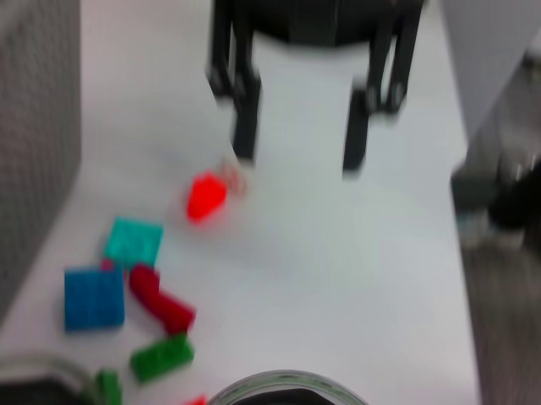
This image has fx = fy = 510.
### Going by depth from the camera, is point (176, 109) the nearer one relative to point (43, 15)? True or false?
false

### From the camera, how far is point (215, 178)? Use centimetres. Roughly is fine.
37

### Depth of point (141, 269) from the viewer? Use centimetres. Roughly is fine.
30

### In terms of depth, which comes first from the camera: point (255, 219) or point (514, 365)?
point (255, 219)

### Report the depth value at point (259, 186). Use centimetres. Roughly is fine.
40

